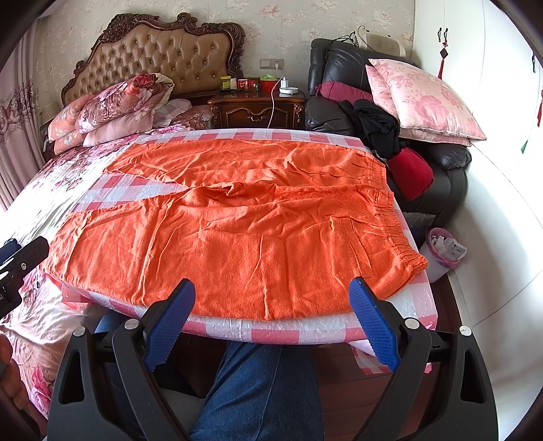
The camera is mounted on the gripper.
### Can you measure the point at (231, 302) to the point at (195, 229) (inches)? Digits only.
5.7

### From the viewpoint of this shot, is the point at (396, 265) under 30 inches away?
Yep.

### distance camera the point at (299, 290)
I need it in inches. Digits only.
10.2

### Please compute the straight-line distance between the point at (396, 265) and the point at (142, 194). I need it in inches. Digits only.
19.8

### So which is further, the point at (231, 302) or the point at (247, 179)?
point at (247, 179)

